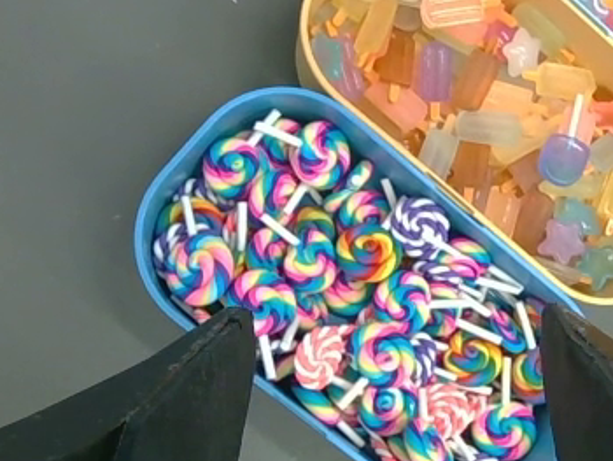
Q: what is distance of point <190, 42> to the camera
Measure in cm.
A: 30.5 cm.
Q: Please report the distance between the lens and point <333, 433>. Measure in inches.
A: 9.9 in.
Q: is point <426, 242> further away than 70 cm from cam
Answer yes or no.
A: No.
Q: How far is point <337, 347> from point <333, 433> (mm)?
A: 33 mm.
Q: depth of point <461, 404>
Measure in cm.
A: 27.3 cm.
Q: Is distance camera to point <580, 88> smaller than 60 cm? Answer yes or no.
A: Yes.
